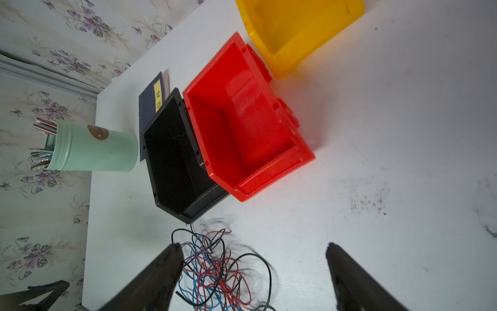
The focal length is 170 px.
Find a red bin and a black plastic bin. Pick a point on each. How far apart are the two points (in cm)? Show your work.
Red bin: pixel (254, 147), depth ~ 28.2 cm
Black plastic bin: pixel (187, 192), depth ~ 32.9 cm
Offset in the image plane ~ 14.8 cm
Depth offset = 32.9 - 28.2 = 4.7 cm
Distance = sqrt(offset in the image plane**2 + depth offset**2) = sqrt(14.8**2 + 4.7**2) = 15.5 cm
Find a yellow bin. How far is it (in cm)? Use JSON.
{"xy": [289, 27], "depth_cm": 27.3}
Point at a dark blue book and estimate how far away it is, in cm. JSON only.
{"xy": [152, 97], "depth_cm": 45.2}
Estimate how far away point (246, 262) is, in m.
0.271
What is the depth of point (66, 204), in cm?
61.1
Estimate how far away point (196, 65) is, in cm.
39.1
